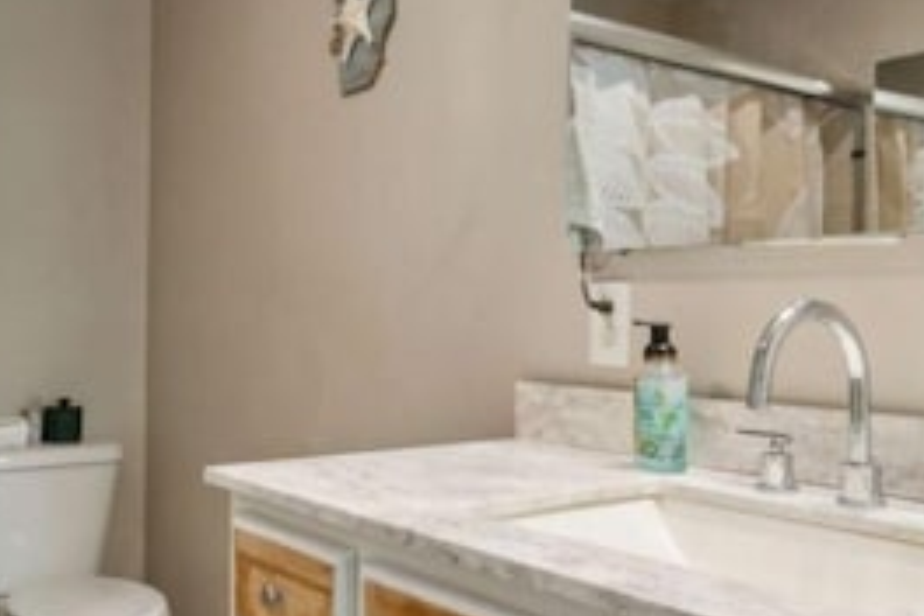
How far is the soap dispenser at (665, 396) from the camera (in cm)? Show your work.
Endpoints: (662, 321), (661, 472)
True size ≈ 20.1 cm
Size in the image = √((662 - 661)² + (472 - 321)²) = 151 px
Focal length ≈ 1050 px
Distance from the camera = focal length · true size / size in the image = 1050 · 20.1 / 151 = 139.8 cm
